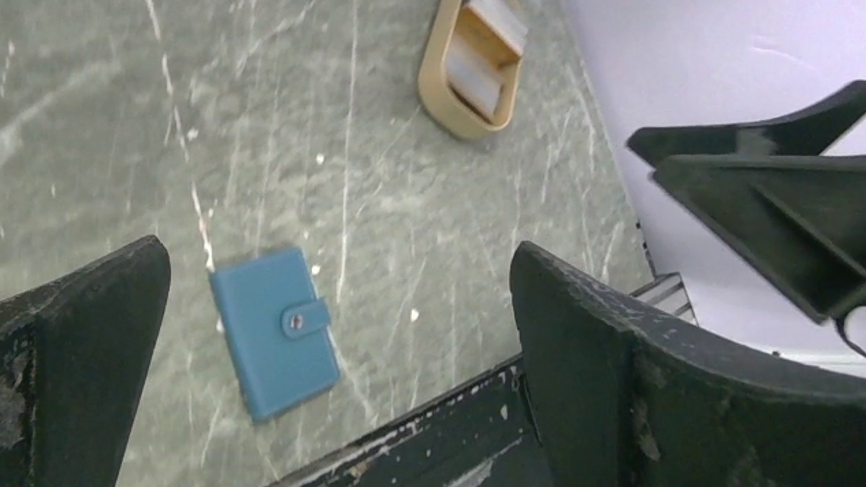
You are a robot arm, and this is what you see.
the blue wallet offset from gripper (L/R) = 6 centimeters left.
tool tip to the blue wallet along axis = 11 centimeters.
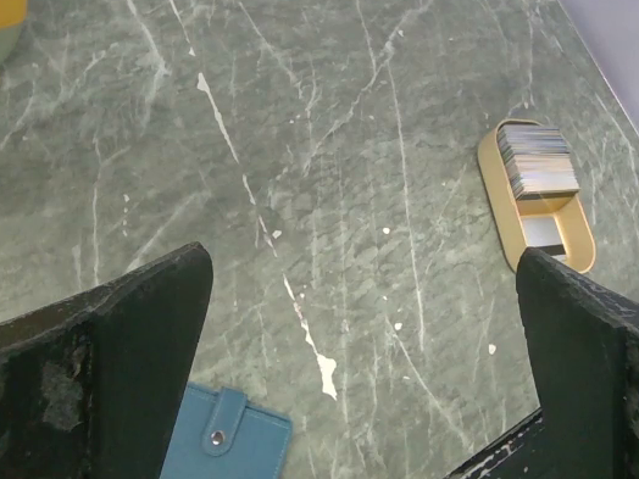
the blue card holder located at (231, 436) offset from gripper (L/R) = 10 centimeters left.
tool tip to the blue card holder along axis = 2 centimeters.
